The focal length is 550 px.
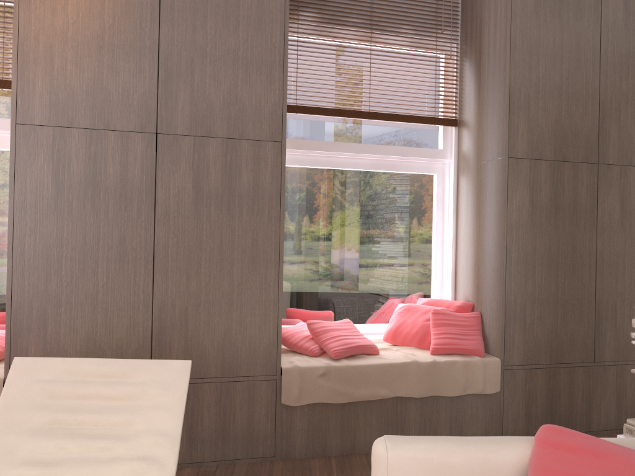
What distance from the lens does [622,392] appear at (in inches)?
146

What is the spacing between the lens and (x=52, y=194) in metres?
2.80

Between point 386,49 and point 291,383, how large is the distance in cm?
244

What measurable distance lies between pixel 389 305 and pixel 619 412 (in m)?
1.68

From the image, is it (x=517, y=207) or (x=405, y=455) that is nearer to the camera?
(x=405, y=455)

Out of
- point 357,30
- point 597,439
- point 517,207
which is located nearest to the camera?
point 597,439

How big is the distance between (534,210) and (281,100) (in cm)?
176

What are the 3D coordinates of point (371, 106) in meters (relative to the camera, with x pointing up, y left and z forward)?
(0.94, -0.39, 3.94)

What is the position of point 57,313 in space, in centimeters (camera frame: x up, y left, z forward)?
(-39, 133, 281)

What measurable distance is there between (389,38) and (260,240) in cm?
189

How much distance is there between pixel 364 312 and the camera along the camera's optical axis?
13.1 ft

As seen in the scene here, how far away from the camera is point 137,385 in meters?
2.13

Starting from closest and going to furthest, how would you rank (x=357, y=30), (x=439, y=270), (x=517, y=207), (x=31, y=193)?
(x=31, y=193)
(x=517, y=207)
(x=357, y=30)
(x=439, y=270)

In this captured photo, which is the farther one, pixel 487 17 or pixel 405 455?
pixel 487 17

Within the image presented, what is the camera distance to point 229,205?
119 inches

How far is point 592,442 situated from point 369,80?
3.04 metres

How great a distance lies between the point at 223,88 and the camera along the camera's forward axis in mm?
3023

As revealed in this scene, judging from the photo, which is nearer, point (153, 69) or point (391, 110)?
point (153, 69)

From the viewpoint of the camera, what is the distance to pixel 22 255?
2.77 m

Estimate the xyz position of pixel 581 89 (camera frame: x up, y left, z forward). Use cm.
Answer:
(98, -173, 361)

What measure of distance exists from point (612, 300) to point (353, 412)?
192 centimetres

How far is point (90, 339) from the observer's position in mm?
2851

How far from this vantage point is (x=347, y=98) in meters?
3.82
